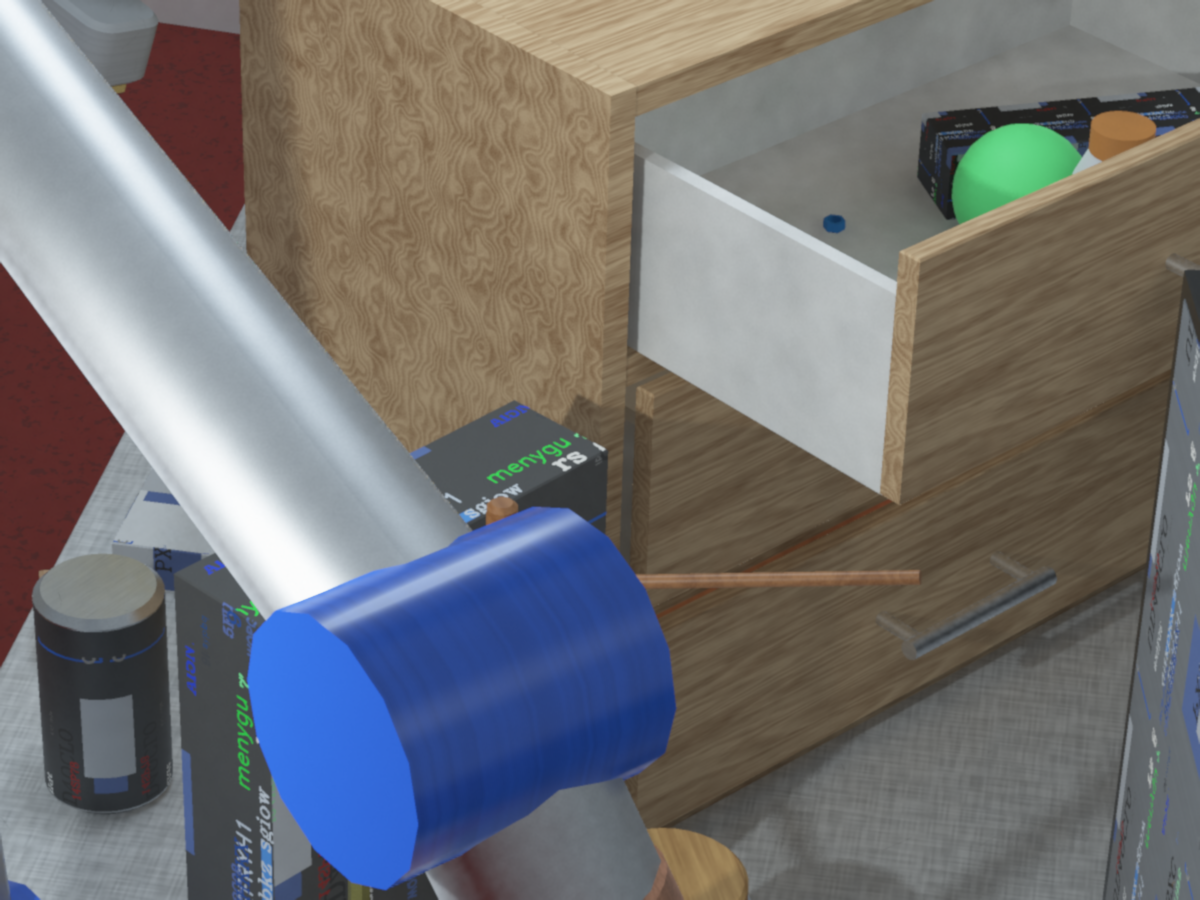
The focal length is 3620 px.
Q1. If you measured straight from the can at (103, 683) to the spot at pixel (738, 571) with a ruler, what would you get (m)? Use a full sentence.
A1. The distance from the can at (103, 683) to the spot at pixel (738, 571) is 0.3 m.

Q2. need distance the nut at (834, 223) to the spot at pixel (409, 411)
(in m) Use a full sentence.
A2. The nut at (834, 223) and the spot at pixel (409, 411) are 0.2 m apart.

Q3. What distance separates the nut at (834, 223) from the camera (m)? Use a full sentence.
A3. The camera's distance to the nut at (834, 223) comes out to 1.8 m.

Q4. What's the straight distance from the spot at pixel (329, 191) over to the spot at pixel (1135, 508) (m)? Use a full sentence.
A4. Going straight from the spot at pixel (329, 191) to the spot at pixel (1135, 508) covers 0.5 m.

Q5. distance from camera to the spot at pixel (1097, 292) (m)? Tell me briefly.
A5. The depth of the spot at pixel (1097, 292) is 1.6 m.

